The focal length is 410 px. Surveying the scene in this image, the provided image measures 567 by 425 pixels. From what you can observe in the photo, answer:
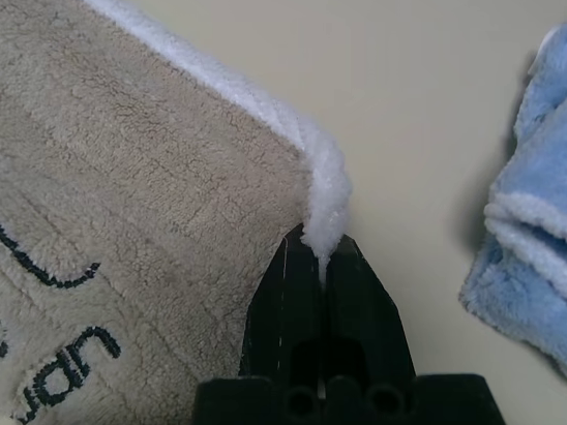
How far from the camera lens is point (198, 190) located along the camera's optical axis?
12.8 centimetres

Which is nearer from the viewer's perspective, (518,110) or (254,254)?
(254,254)

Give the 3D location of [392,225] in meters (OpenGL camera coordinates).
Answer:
(0.036, -0.004, -0.136)

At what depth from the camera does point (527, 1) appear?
0.640 ft

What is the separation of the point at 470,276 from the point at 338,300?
0.223 ft

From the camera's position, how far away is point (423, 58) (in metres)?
0.165

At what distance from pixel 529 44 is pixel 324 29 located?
99mm

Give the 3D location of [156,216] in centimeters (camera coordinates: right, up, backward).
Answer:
(-3.9, -0.1, -12.4)

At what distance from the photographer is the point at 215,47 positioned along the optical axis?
0.467ft

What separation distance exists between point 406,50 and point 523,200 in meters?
0.079

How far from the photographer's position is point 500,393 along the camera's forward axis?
0.126 m

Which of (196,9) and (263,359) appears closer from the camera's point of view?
(263,359)

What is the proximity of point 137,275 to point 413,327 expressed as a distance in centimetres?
8.5

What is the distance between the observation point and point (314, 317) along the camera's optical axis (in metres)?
0.086

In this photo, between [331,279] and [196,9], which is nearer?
[331,279]

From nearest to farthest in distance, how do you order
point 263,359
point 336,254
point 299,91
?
point 263,359
point 336,254
point 299,91

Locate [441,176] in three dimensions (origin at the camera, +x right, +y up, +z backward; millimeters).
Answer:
(57, 13, -148)

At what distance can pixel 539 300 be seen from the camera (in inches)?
4.57

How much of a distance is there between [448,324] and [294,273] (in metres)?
0.061

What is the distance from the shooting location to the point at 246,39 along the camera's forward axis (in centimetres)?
14.6

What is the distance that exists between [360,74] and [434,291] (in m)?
0.083

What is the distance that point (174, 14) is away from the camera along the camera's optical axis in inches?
5.60

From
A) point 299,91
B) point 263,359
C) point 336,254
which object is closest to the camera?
point 263,359
